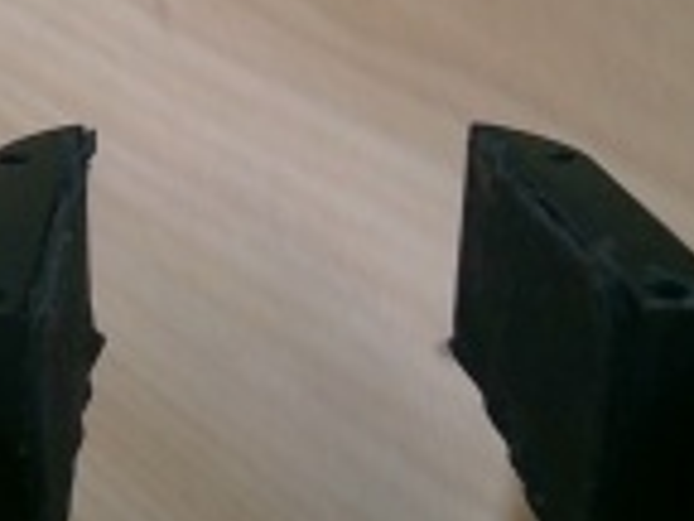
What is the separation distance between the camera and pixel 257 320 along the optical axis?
0.611 feet

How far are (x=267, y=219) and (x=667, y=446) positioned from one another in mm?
123

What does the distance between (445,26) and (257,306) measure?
0.247 ft

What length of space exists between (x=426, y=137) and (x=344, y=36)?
27mm

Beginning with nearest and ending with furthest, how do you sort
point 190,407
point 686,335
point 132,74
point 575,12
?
point 686,335 → point 190,407 → point 132,74 → point 575,12

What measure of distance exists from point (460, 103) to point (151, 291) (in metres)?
0.07

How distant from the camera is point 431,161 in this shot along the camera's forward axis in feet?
0.68

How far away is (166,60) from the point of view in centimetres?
20.2

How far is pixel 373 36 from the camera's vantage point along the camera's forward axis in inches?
8.47

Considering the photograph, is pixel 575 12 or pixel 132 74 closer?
pixel 132 74

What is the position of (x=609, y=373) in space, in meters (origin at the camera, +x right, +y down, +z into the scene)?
(0.018, 0.007, 0.076)

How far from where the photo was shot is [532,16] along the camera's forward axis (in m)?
0.23

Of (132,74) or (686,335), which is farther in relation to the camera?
(132,74)

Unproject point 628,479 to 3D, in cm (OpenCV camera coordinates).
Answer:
(1.9, 1.5, 7.9)

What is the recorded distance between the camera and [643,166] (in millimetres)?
217

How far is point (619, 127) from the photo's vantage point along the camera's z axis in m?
0.22

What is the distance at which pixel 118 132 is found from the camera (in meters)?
0.19

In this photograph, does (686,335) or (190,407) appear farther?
(190,407)

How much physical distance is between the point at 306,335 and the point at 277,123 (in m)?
0.04

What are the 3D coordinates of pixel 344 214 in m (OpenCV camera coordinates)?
(-0.001, -0.009, 0.198)

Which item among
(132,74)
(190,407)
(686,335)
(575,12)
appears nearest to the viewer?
(686,335)

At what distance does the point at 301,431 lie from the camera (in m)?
0.18
